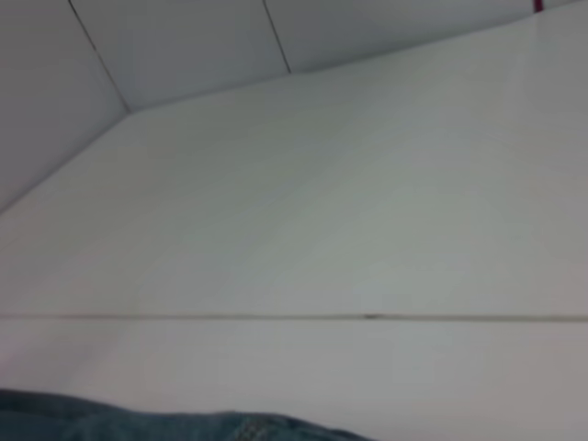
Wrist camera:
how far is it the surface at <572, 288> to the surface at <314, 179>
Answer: Roughly 32.3 cm
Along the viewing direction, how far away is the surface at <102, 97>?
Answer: Roughly 109.2 cm
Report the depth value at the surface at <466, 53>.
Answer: Roughly 77.9 cm
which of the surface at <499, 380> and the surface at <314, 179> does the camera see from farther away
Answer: The surface at <314, 179>
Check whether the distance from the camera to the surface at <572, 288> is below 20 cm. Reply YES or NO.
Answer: NO
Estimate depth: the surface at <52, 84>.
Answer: Roughly 99.6 cm
